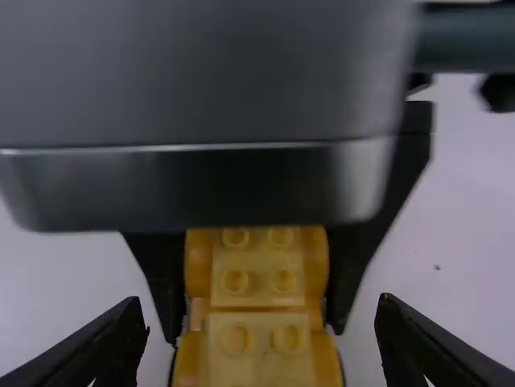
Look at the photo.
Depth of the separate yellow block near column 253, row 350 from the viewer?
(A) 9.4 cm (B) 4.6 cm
A
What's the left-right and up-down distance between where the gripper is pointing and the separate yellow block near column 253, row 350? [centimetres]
left: 0.2 cm, down: 1.0 cm
